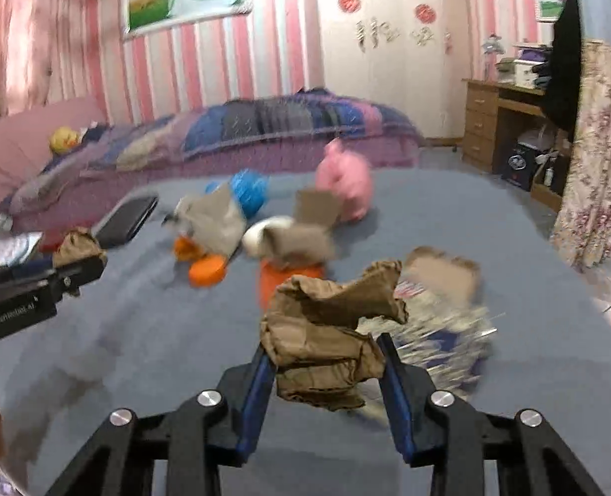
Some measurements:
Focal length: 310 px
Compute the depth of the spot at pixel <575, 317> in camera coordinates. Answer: 7.8 inches
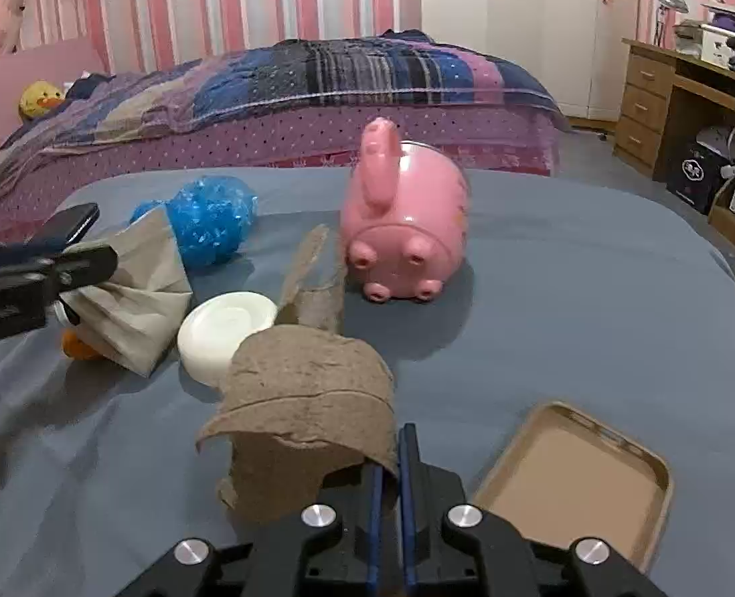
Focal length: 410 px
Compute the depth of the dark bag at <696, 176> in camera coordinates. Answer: 58.1 inches
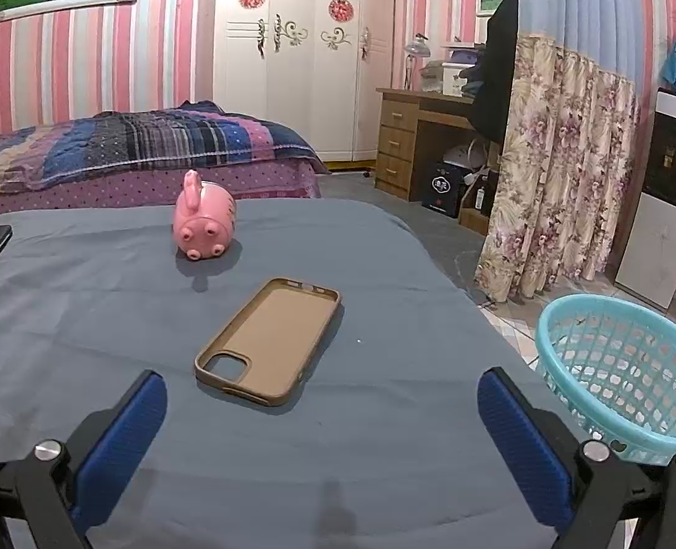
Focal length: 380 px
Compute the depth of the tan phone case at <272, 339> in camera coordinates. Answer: 12.1 inches
